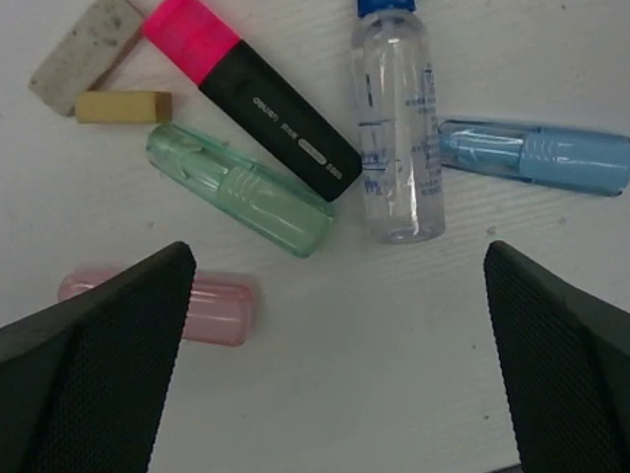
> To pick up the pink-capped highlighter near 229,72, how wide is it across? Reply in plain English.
Maybe 0.026 meters.
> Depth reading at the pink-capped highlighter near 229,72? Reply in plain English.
0.225 meters, roughly.
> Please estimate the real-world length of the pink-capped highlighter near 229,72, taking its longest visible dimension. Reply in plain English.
Maybe 0.103 meters.
